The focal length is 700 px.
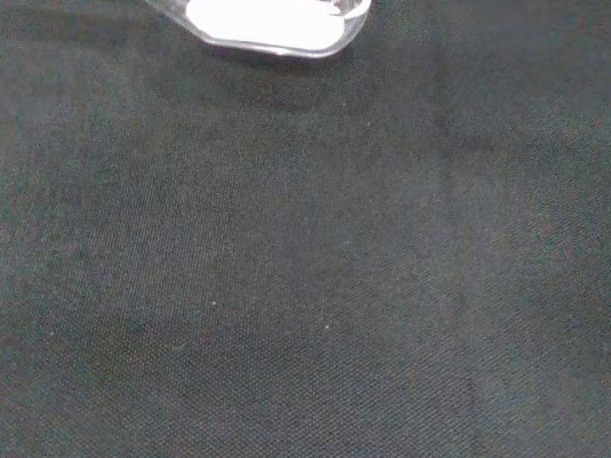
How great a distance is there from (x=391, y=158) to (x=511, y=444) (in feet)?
0.265

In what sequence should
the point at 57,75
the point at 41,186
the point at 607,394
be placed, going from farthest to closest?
the point at 57,75
the point at 41,186
the point at 607,394

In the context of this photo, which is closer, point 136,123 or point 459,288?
point 459,288

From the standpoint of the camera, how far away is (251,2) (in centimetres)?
20.6

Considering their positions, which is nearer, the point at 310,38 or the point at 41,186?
the point at 41,186

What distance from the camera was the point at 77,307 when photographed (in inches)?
6.32

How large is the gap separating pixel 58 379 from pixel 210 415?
0.111ft

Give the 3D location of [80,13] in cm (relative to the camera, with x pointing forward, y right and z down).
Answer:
(21.8, -6.9, -6.6)

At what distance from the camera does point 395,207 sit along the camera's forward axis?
0.595 feet

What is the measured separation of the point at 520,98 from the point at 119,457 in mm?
146

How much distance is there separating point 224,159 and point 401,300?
0.061 m

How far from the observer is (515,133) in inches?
7.81

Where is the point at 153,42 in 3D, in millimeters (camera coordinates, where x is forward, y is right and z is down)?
(212, -45, -56)

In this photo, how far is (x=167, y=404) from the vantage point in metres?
0.148

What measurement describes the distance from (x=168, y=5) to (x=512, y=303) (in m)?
0.131

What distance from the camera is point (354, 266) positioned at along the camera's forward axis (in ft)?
0.559

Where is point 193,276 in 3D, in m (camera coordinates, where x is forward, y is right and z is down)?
(0.167, -0.027, 0.011)

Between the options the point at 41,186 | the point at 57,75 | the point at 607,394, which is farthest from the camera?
the point at 57,75

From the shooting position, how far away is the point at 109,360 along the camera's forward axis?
6.05 inches

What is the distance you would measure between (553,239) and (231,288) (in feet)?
0.271

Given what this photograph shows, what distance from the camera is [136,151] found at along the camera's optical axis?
188mm

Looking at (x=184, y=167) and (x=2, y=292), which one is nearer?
(x=2, y=292)

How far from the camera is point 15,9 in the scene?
21.7 cm
